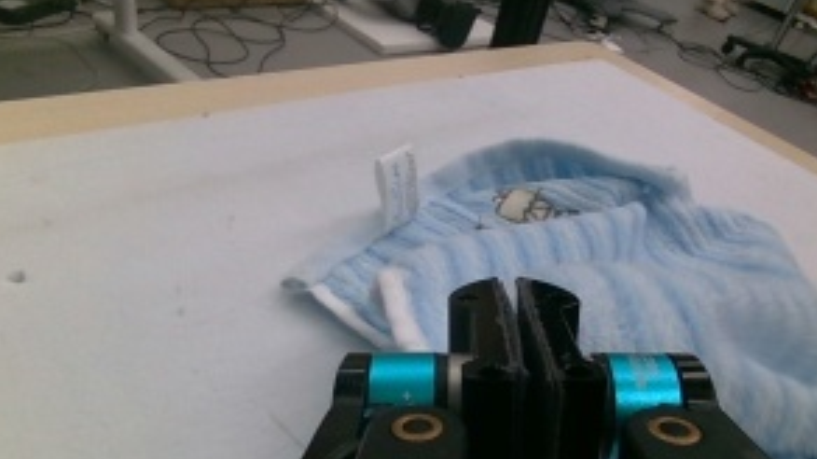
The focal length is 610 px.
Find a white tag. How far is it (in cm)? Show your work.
Pixel: (395, 172)
Opposite edges: (394, 153), (401, 222)
Size in pixels = sqrt((401 - 394)^2 + (222 - 153)^2) = 69 px
True size: about 3.2 cm
Distance from the camera = focal length * true size / size in pixels = 610 * 3.2 / 69 = 28.3 cm
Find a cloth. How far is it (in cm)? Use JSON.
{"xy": [491, 236], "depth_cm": 26.0}
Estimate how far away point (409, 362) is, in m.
0.085
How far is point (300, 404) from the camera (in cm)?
20.7
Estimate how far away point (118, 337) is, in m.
0.209
